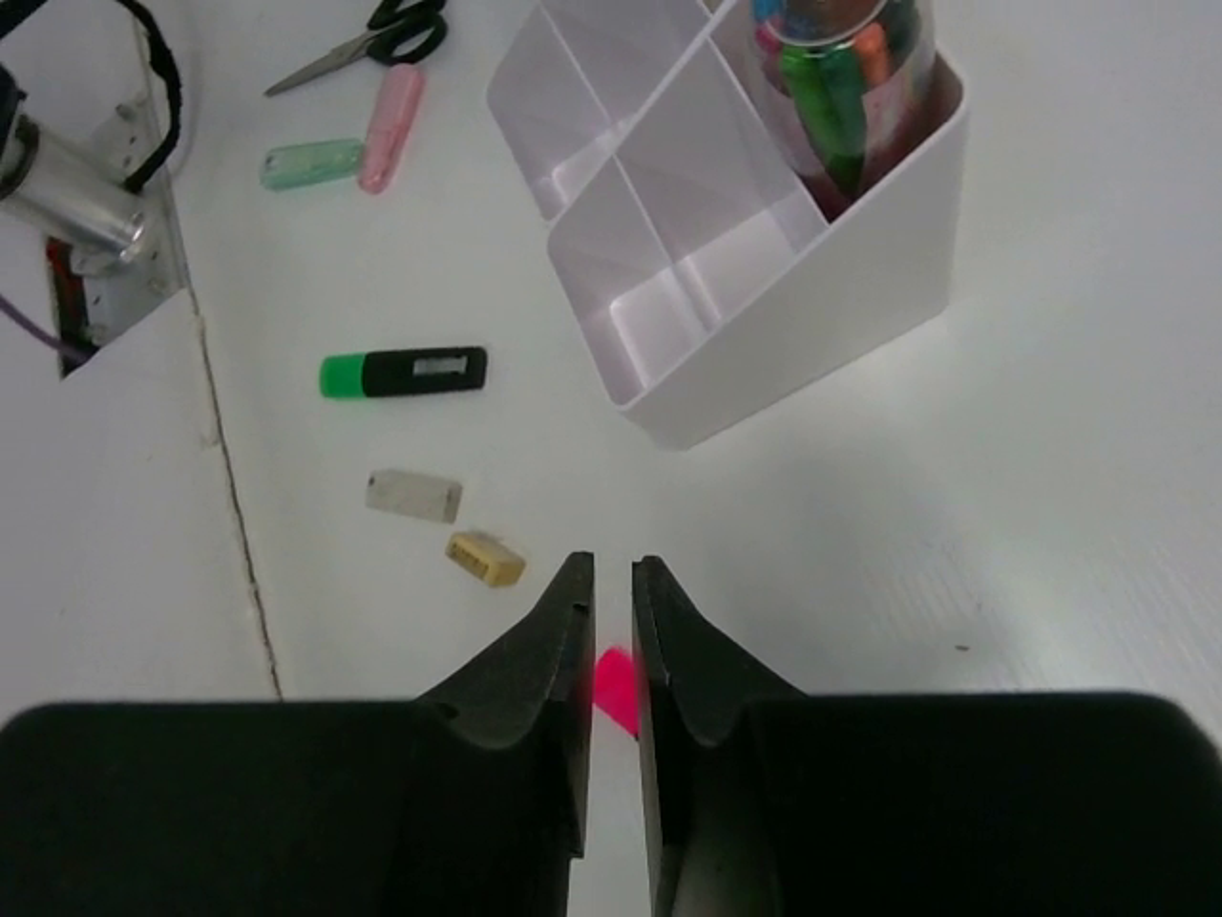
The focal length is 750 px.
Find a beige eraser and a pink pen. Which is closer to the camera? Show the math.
Beige eraser: at (478, 553), depth ~ 36.1 cm
Pink pen: at (401, 90), depth ~ 47.1 cm
Compare the depths: 36.1 < 47.1
Closer: beige eraser
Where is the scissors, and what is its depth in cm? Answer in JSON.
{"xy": [375, 42], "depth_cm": 49.5}
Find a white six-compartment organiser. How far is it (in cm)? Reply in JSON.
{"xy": [711, 281], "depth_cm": 36.8}
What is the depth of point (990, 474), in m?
0.30
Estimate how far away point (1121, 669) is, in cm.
27.2
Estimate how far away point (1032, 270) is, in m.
0.32
